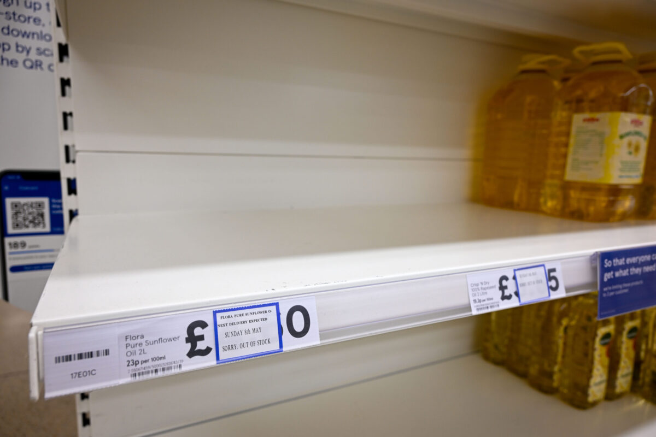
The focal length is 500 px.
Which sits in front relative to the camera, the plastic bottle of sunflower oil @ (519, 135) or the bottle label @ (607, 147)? The bottle label.
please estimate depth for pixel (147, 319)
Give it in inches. 16.5 inches.
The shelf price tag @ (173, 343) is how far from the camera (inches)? 16.8 inches.
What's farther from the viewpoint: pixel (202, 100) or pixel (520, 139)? Pixel (520, 139).
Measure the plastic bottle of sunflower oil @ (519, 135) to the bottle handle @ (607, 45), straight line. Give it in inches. 8.6 inches.
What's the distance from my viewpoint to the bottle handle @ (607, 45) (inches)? 33.7 inches.
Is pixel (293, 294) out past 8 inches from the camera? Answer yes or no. Yes.
